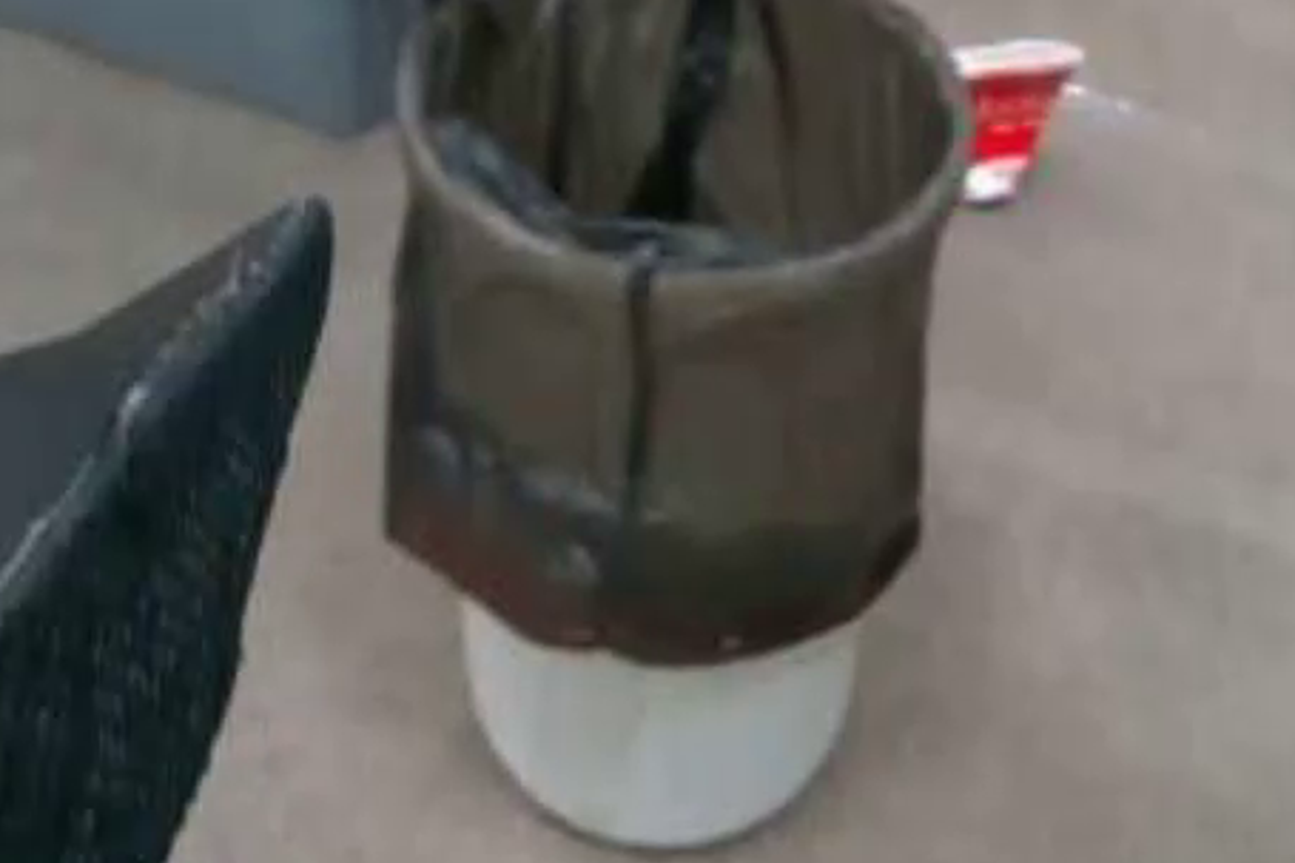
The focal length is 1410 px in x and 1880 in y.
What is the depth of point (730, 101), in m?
0.702
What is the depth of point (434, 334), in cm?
54.2
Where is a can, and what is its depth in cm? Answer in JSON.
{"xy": [661, 357], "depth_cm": 49.2}
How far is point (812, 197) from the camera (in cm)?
69.3
